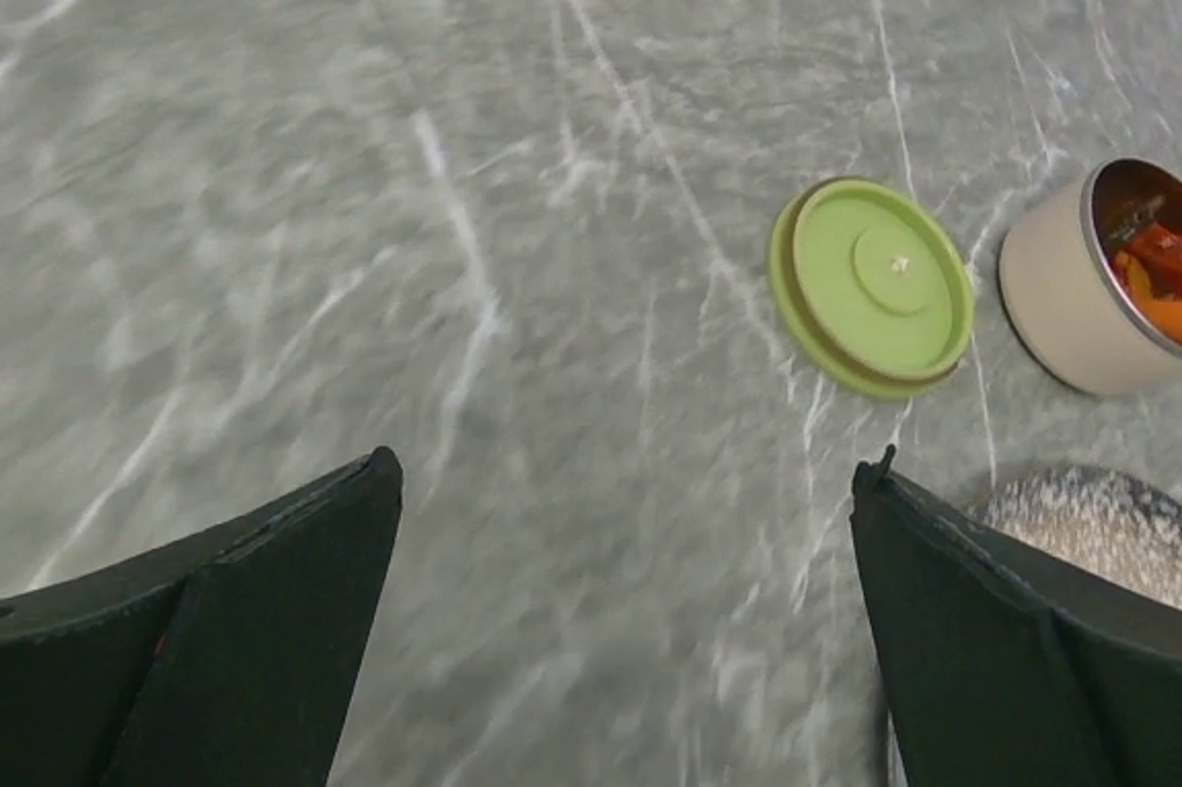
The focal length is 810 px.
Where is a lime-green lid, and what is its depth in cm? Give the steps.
Location: (870, 282)
Edge pixels: (789, 207), (951, 368)
Apparent size = sqrt((951 - 789)^2 + (368 - 207)^2) = 228 px
True size ≈ 10.7 cm
Distance = focal length * true size / apparent size = 810 * 10.7 / 228 = 38.0 cm
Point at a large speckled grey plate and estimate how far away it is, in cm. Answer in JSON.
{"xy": [1113, 525], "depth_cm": 39.4}
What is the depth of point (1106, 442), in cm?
43.0
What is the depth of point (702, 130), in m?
0.390
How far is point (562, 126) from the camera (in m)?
0.358
